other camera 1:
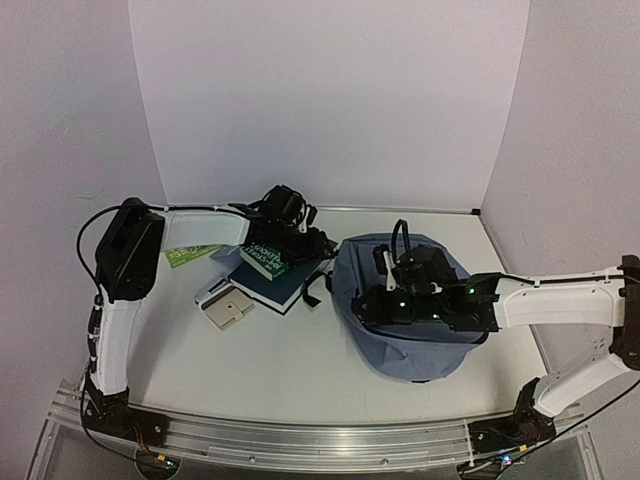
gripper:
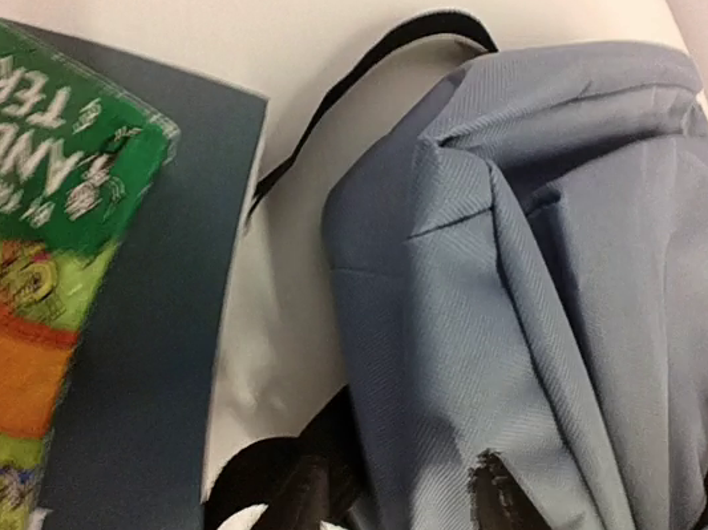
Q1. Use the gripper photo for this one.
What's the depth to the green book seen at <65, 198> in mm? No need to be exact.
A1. Depth: 73 millimetres.

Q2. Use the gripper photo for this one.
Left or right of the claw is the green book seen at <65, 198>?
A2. Left.

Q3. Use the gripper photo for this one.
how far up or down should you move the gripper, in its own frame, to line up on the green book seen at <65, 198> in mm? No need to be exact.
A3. Nudge it 64 millimetres up.

